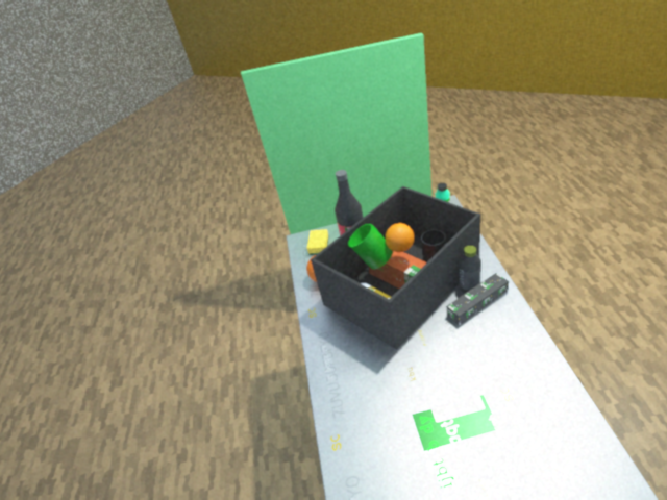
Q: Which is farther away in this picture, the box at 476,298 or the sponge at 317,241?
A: the sponge
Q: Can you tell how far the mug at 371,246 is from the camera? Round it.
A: about 1.2 m
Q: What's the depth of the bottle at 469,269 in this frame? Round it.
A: about 1.2 m
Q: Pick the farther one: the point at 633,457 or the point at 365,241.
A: the point at 633,457
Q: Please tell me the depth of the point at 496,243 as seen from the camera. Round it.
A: about 2.4 m
